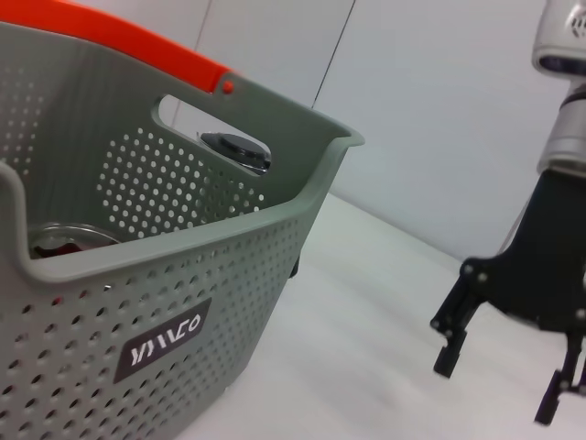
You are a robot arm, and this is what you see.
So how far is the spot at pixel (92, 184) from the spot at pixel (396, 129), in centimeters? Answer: Roughly 55.7 cm.
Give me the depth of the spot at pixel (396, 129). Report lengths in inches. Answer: Roughly 35.3 in.
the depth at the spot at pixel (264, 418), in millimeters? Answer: Roughly 375 mm.
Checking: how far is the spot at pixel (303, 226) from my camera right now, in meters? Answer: Roughly 0.344 m.
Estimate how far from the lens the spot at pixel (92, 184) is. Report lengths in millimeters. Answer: Roughly 471 mm.
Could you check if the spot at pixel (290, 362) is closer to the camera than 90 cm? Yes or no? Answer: Yes.
